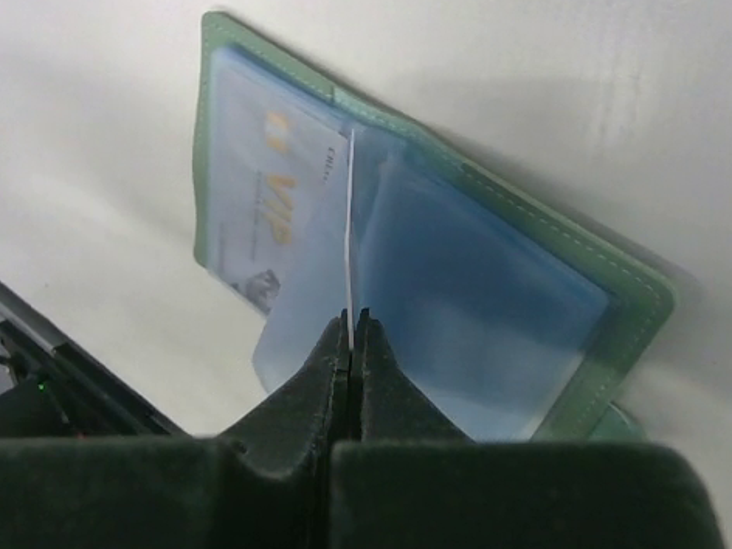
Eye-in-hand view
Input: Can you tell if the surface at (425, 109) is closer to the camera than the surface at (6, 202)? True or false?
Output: True
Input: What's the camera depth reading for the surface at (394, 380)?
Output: ~102 millimeters
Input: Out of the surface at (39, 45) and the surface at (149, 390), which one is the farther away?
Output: The surface at (149, 390)
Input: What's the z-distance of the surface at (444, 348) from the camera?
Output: ~171 millimeters
